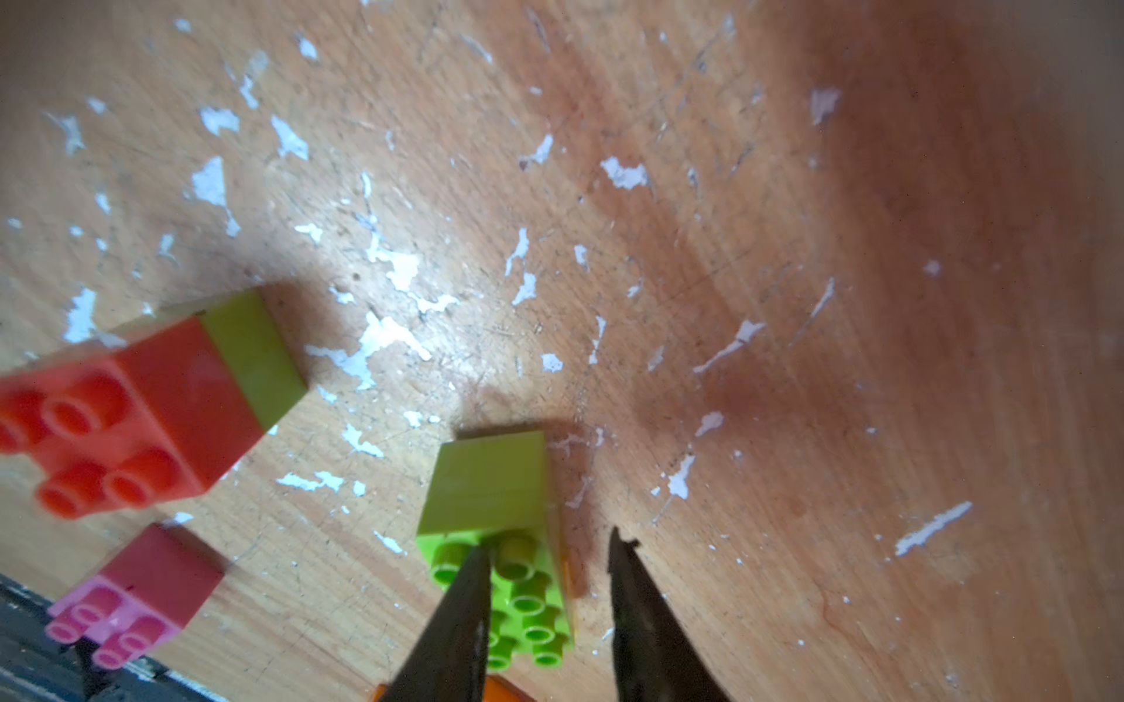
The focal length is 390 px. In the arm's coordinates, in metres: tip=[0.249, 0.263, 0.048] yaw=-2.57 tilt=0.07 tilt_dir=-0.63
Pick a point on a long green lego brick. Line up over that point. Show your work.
Long green lego brick: at (236, 320)
Spot straight below the gripper: (553, 567)
Error right in the image ≈ -0.080 m
Error up in the image ≈ 0.050 m
Image right, in the arm's axes = (cos(yaw), sin(yaw)) = (cos(-2.57), sin(-2.57)) = (-0.841, -0.541)
Image up, in the arm's axes = (-sin(yaw), cos(yaw)) = (0.541, -0.841)
Move = error right × image right + error up × image up = -0.080 × (-0.841, -0.541) + 0.050 × (0.541, -0.841) = (0.094, 0.001) m
New position = tip + move = (0.249, 0.263) + (0.094, 0.001) = (0.343, 0.264) m
Length of the move = √(0.094² + 0.001²) = 0.094 m
Lined up to begin with (within 0.02 m)? 0.094 ≥ 0.02, so no
